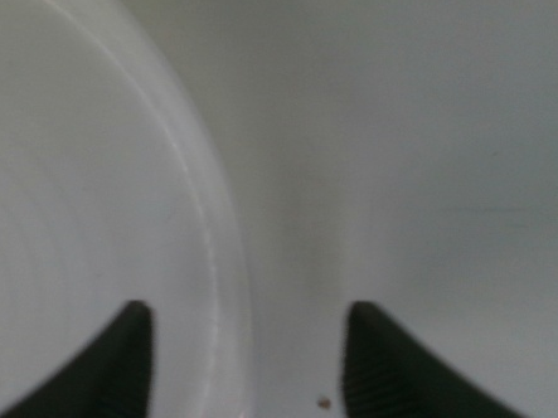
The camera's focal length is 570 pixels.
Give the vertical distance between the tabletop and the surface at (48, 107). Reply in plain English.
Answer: Relative to the tabletop, the height of the surface at (48, 107) is 0.0 cm.
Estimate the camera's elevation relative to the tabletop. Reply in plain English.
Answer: The lens's height over the tabletop is 12.7 cm.
